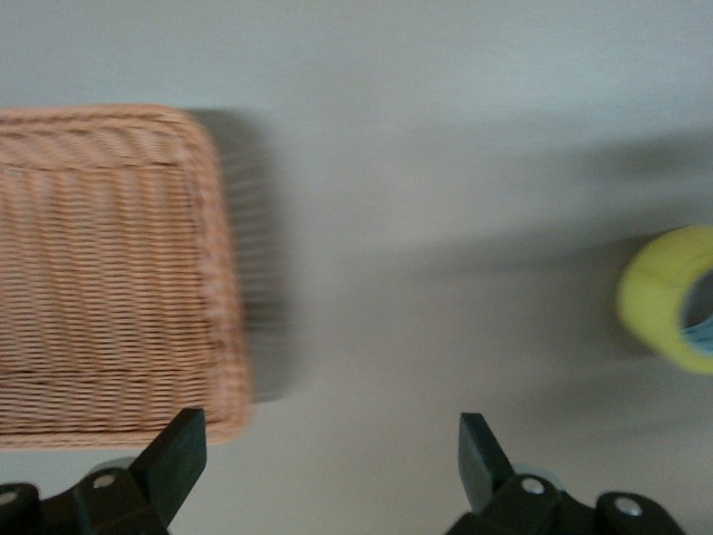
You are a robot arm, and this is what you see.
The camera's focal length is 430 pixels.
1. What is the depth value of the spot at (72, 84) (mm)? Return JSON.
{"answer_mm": 309}
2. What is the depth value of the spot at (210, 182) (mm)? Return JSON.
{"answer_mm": 267}
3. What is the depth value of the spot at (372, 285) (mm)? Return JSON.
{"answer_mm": 356}
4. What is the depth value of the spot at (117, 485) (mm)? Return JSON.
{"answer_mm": 104}
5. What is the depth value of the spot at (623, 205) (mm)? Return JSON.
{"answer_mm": 341}
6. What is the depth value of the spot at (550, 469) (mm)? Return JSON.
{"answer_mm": 413}
